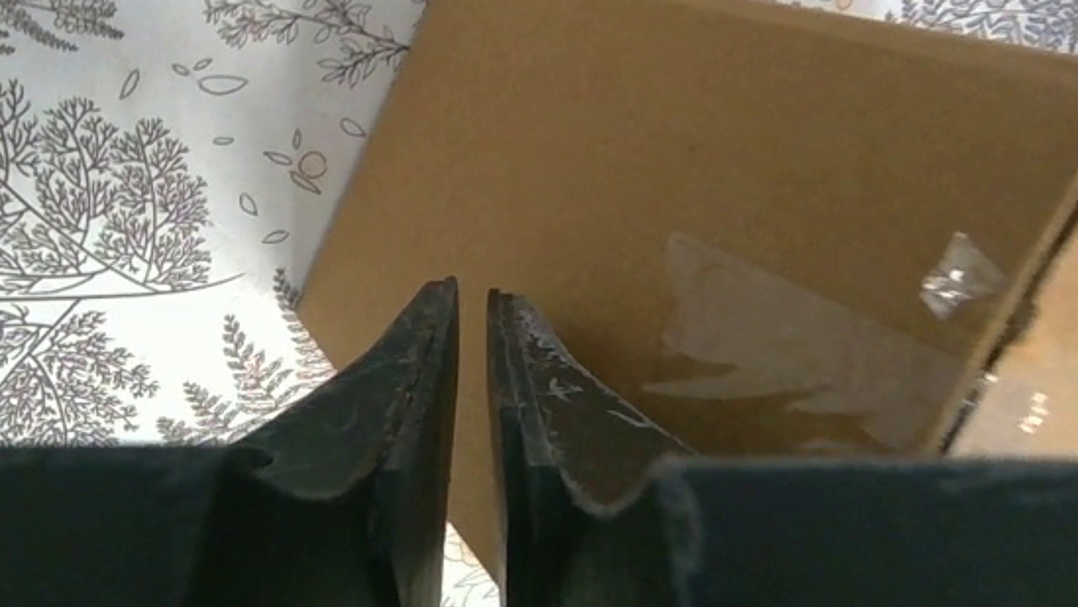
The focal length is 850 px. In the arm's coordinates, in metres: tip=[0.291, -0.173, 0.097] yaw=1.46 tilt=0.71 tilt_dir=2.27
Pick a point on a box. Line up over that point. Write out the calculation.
Box: at (880, 236)
Where the gripper would land: (299, 168)
Offset right in the image: about 0.036 m
Offset up in the image: about 0.025 m (measured in the arm's xy plane; from this camera angle, the point appears below the landing spot)
Image right, in the arm's axes = (cos(yaw), sin(yaw)) = (cos(1.46), sin(1.46)) = (0.111, 0.994)
Image up, in the arm's axes = (-sin(yaw), cos(yaw)) = (-0.994, 0.111)
Move = offset right * image right + offset up * image up = 0.036 * (0.111, 0.994) + 0.025 * (-0.994, 0.111) = (-0.021, 0.039) m
Goal = tip + move = (0.291, -0.173) + (-0.021, 0.039) = (0.270, -0.134) m
Distance to move = sqrt((-0.021)^2 + 0.039^2) = 0.044 m
Already lined up (within 0.02 m)? 0.044 >= 0.02, so no
